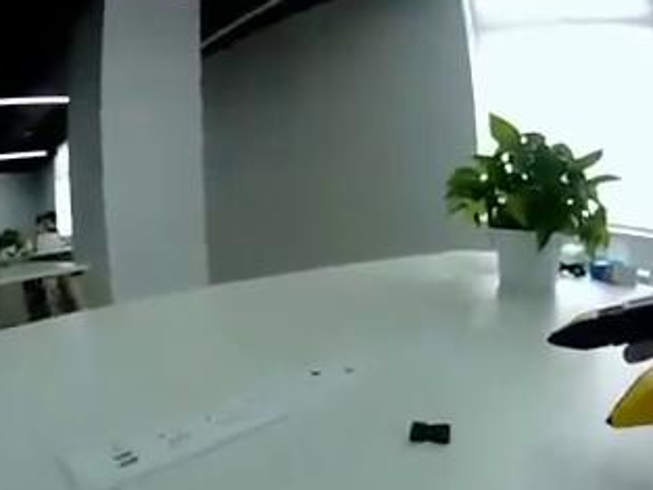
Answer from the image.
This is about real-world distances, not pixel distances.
The straight-line distance between pixel (457, 26) and pixel (641, 378) is 257 centimetres.
Seen from the camera, pixel (457, 26) lies at a depth of 229 centimetres.
Seen from the camera, of pixel (572, 69) and pixel (466, 386) the further one is pixel (572, 69).
